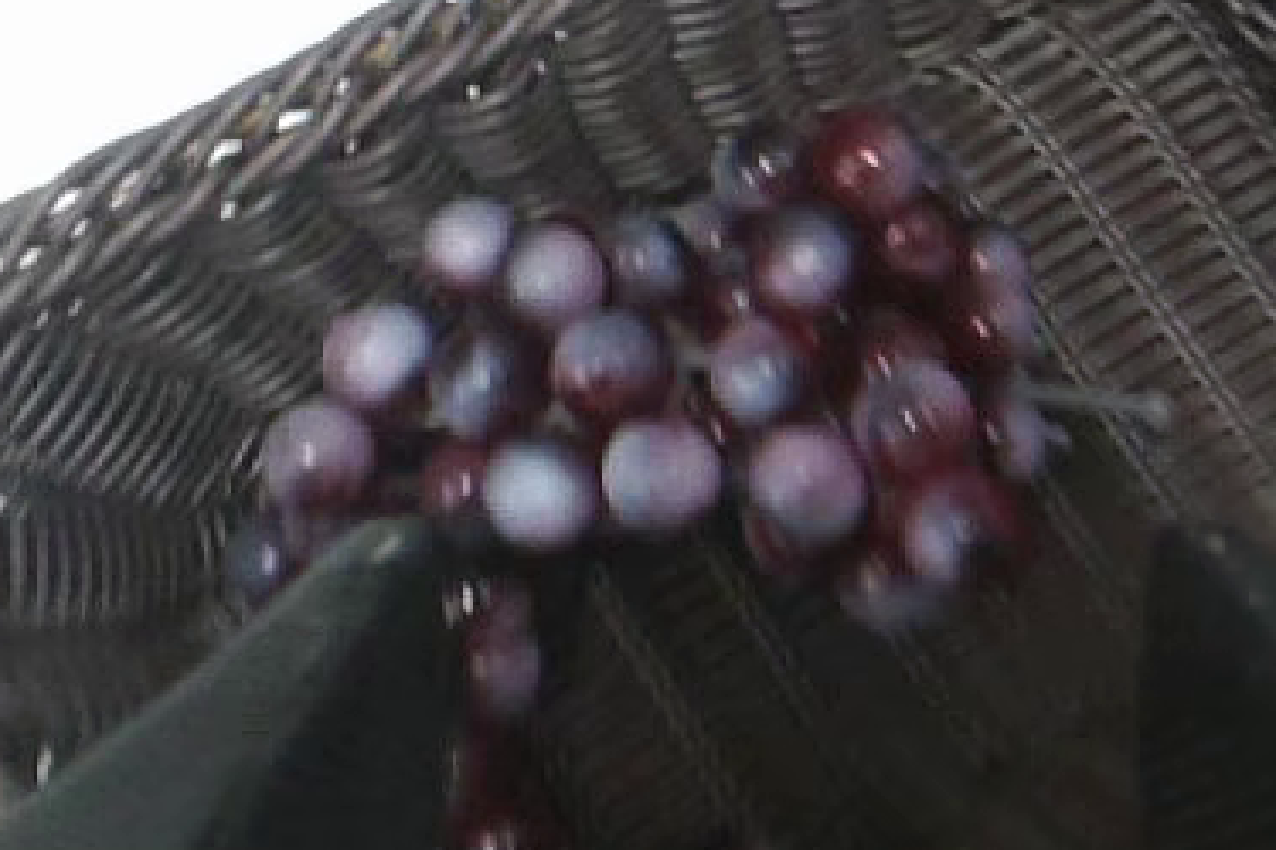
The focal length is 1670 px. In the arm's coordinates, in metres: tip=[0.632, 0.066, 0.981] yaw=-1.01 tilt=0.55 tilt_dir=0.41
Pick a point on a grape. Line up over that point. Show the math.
Grape: at (658, 467)
Spot straight below the gripper: (675, 556)
Gap right in the picture ≈ -0.005 m
Gap up in the picture ≈ 0.016 m
Picture right, in the arm's axes = (cos(yaw), sin(yaw)) = (cos(-1.01), sin(-1.01)) = (0.532, -0.847)
Picture up, in the arm's axes = (-sin(yaw), cos(yaw)) = (0.847, 0.532)
Move = gap right × picture right + gap up × picture up = -0.005 × (0.532, -0.847) + 0.016 × (0.847, 0.532) = (0.011, 0.013) m
Goal = tip + move = (0.632, 0.066) + (0.011, 0.013) = (0.643, 0.079) m
Distance to move = √(0.011² + 0.013²) = 0.017 m
Lined up to begin with (within 0.02 m)? 0.017 < 0.02, so yes
